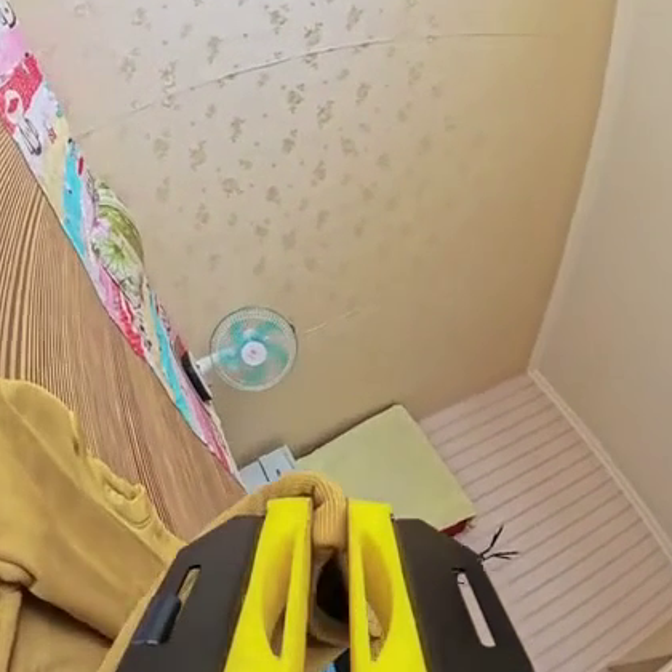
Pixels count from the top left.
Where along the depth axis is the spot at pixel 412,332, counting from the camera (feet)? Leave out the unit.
11.6
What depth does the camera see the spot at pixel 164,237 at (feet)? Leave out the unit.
7.3
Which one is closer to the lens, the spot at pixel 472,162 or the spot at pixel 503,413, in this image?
spot at pixel 472,162
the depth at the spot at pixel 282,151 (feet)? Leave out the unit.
7.5
